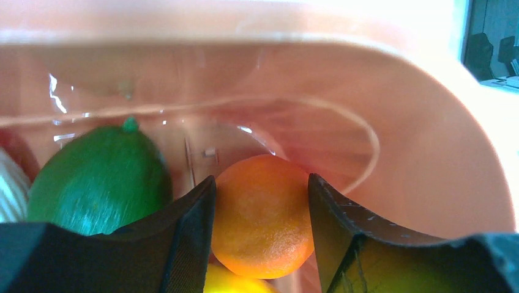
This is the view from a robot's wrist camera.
If the next step is backing off from the green fruit at pixel column 98, row 180, which way, right or left in the camera image, should the gripper head?

right

To grab the orange tub at pixel column 428, row 159, should the gripper move toward the left or right side of the image?

right

Would pulling the green fruit at pixel column 98, row 180 to the left bring it closer to the centre of the photo?

no

